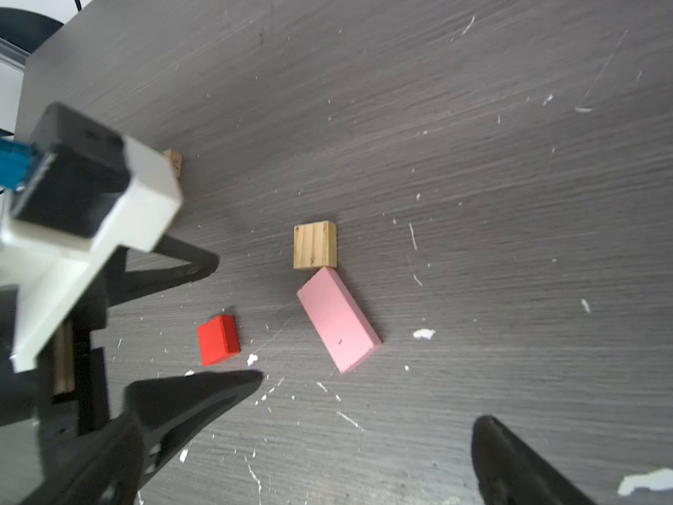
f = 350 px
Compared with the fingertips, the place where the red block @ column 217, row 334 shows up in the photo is higher.
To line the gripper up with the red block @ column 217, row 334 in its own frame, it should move 2.8 inches to the left and 4.5 inches down.
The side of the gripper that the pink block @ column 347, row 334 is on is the right.
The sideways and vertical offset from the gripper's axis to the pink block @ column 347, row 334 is 1.0 inches to the right and 2.7 inches down.
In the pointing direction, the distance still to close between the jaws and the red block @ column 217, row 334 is 6.3 inches.
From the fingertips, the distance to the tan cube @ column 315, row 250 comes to 6.2 inches.
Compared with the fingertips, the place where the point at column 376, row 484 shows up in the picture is lower.
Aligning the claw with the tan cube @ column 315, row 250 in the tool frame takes 0.3 inches to the right and 1.5 inches down.
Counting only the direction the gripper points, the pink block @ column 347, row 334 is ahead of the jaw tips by 4.3 inches.
